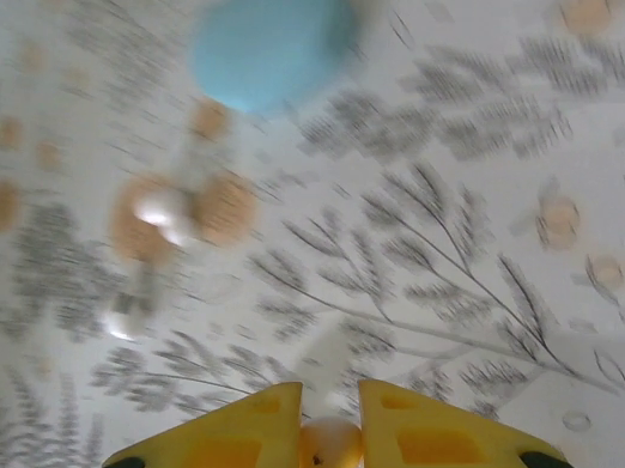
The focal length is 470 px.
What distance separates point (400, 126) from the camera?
0.156 meters

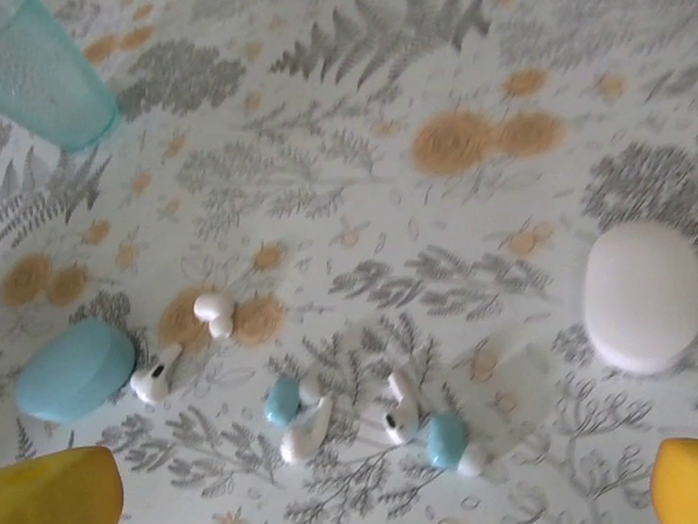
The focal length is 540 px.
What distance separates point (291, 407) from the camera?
0.240 meters

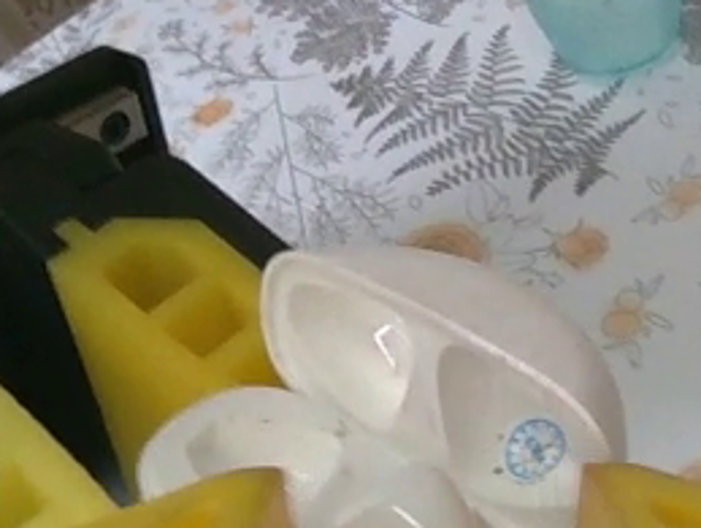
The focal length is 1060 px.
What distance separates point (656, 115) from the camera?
0.417 meters

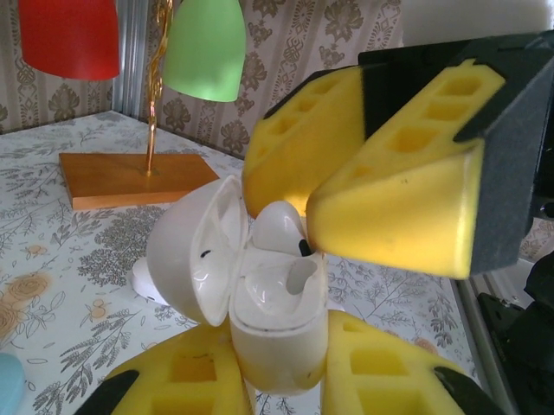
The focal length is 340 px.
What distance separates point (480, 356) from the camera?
0.391 meters

